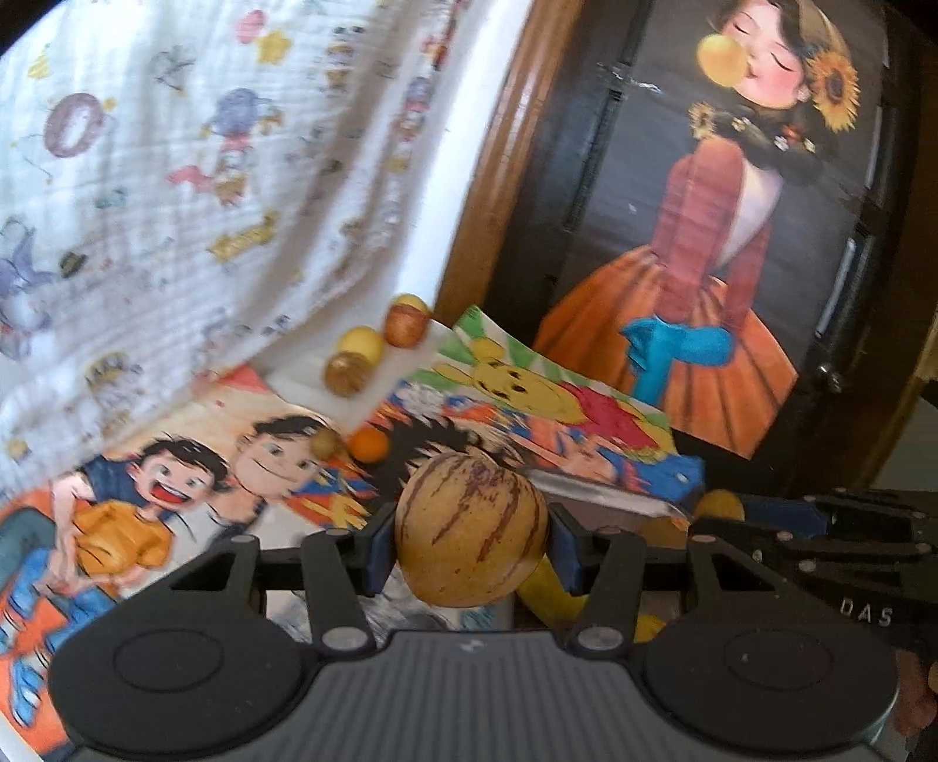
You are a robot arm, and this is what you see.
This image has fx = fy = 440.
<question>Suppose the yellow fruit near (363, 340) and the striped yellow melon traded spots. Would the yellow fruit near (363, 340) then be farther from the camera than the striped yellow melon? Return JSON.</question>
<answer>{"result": "no"}</answer>
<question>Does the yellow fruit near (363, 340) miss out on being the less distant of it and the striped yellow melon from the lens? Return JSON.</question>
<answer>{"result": "yes"}</answer>
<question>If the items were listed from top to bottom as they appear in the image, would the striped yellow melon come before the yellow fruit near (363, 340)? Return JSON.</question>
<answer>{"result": "no"}</answer>
